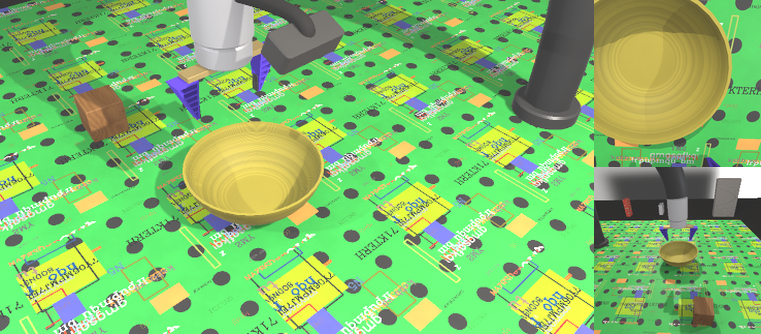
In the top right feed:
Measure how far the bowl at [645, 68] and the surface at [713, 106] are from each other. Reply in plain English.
8.7 centimetres
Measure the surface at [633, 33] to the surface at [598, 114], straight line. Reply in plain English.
9.6 centimetres
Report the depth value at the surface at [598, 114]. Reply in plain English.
Depth: 20.8 centimetres.
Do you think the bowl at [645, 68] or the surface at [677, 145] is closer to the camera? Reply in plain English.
The bowl at [645, 68], I think.
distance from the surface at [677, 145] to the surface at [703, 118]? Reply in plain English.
About 9.6 centimetres, straight-line.
